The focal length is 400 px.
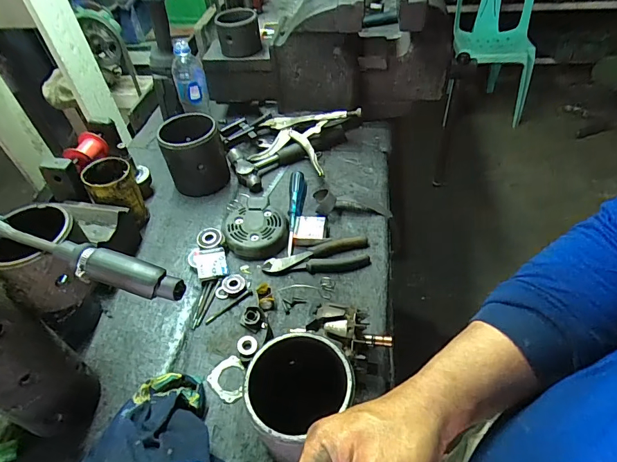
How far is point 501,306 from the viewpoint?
1.078 ft

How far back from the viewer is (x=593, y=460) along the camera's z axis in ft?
0.689

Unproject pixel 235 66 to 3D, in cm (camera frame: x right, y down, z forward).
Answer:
(-16.1, -36.2, 86.7)

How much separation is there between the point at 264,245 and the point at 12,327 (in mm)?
349

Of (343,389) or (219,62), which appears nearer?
(343,389)

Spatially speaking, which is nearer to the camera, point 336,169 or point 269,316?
point 269,316

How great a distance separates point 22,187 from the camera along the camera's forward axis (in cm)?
112.4

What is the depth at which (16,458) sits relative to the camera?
465 mm

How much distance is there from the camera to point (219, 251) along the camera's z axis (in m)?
0.639

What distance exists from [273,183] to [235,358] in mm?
367

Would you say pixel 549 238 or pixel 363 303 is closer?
pixel 363 303

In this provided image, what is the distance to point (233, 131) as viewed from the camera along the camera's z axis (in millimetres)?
863

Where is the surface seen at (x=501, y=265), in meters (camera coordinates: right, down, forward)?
(0.822, 0.149, 1.681)

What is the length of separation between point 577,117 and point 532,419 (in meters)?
2.513

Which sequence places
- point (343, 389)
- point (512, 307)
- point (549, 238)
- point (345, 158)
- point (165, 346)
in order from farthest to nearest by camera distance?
point (549, 238) → point (345, 158) → point (165, 346) → point (343, 389) → point (512, 307)

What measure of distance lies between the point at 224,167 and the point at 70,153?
261mm

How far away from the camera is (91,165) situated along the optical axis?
67.6cm

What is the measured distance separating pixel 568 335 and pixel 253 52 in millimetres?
775

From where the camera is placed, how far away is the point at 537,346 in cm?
30.0

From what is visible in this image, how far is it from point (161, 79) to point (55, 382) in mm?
661

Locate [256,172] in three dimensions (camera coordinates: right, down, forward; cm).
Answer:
(-10.2, -11.5, 77.7)

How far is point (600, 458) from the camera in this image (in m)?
0.207

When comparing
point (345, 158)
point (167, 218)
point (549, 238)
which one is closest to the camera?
point (167, 218)
